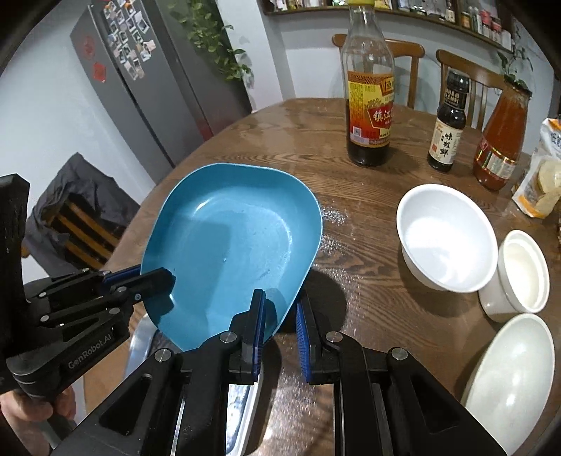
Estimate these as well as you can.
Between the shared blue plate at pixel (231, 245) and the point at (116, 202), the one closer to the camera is the shared blue plate at pixel (231, 245).
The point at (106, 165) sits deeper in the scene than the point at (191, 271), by 106.4 cm.
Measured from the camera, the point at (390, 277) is 19.2 cm away.
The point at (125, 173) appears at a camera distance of 139.5 cm.
